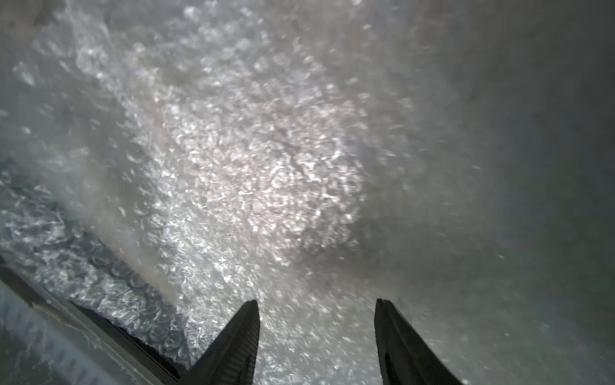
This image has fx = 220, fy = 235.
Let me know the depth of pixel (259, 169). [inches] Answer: 4.6
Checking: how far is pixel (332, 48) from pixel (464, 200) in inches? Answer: 3.7
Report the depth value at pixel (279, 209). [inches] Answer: 4.8
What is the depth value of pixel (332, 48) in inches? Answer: 3.9
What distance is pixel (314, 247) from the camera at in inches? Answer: 4.9
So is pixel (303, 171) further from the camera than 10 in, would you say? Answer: no
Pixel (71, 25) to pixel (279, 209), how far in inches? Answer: 5.8
